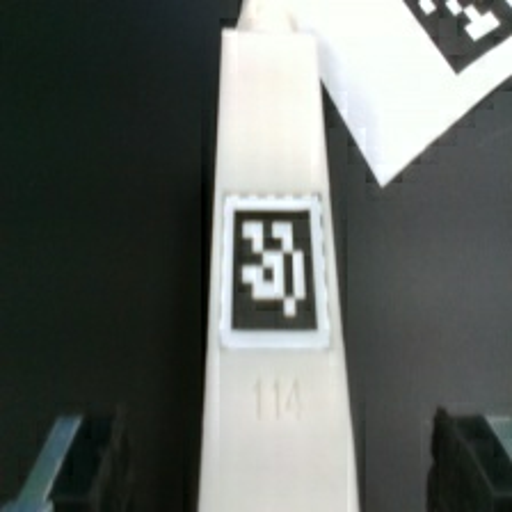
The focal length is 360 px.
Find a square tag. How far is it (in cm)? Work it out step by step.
Location: (273, 291)
Edge pixels: (222, 273), (323, 273)
Span in pixels = 323 - 222 = 101 px
Real span ≈ 2.4 cm
Distance = focal length × real span / span in pixels = 360 × 2.4 / 101 = 8.6 cm
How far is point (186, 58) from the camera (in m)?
0.16
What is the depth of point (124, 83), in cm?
15.5
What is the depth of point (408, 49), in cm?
16.5
